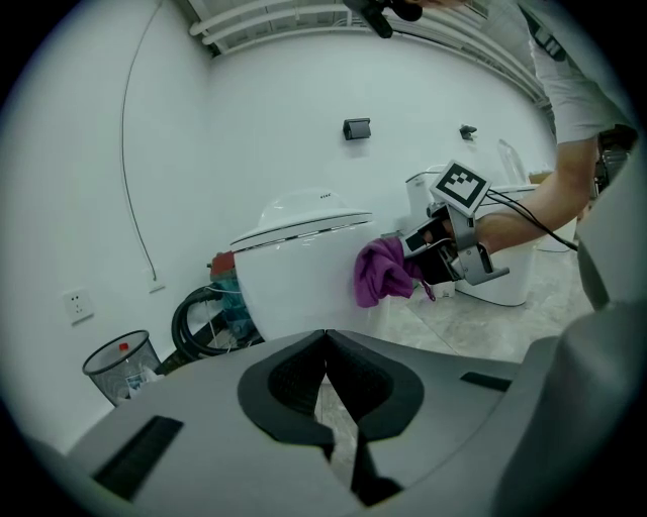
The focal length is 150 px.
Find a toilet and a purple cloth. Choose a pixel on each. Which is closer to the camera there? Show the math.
Toilet: pixel (295, 263), depth ≈ 22.4 cm
Purple cloth: pixel (382, 272), depth ≈ 19.6 cm
Comparison: 19.6 < 22.4
Closer: purple cloth
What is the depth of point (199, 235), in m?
0.78
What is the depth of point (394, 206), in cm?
100.9
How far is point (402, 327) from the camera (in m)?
0.53
